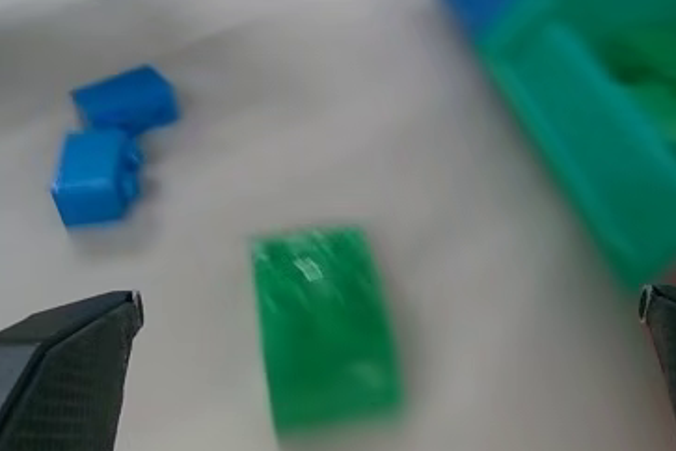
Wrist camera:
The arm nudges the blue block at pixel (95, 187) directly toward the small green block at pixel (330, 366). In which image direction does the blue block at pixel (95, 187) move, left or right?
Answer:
right
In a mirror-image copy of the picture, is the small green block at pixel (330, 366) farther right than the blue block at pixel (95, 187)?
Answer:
no
